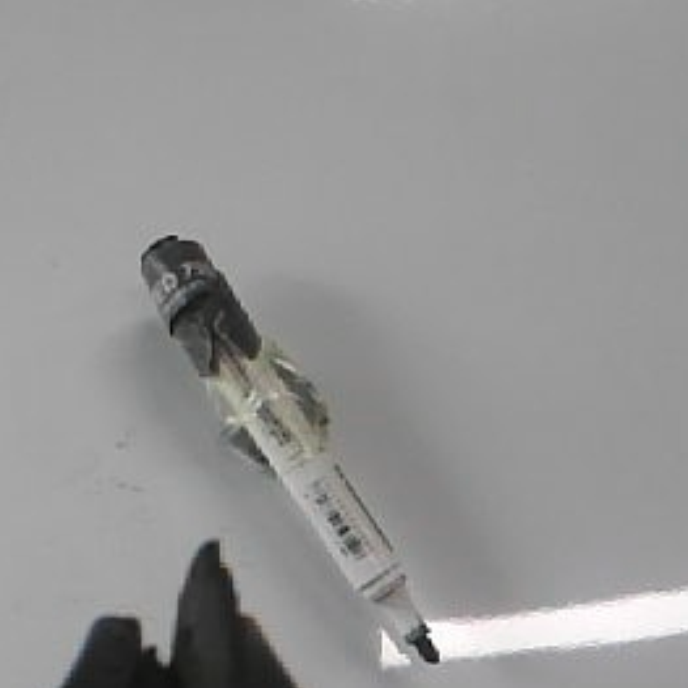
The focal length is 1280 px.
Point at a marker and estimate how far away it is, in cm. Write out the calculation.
Position in the image: (273, 414)
Opposite edges: (145, 253), (406, 583)
Size in the image = √((406 − 145)² + (583 − 253)²) = 421 px
Physical size ≈ 11.7 cm
Distance = focal length × physical size / size in the image = 1280 × 11.7 / 421 = 35.6 cm
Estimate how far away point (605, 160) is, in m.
0.385
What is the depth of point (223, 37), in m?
0.410
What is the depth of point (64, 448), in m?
0.380
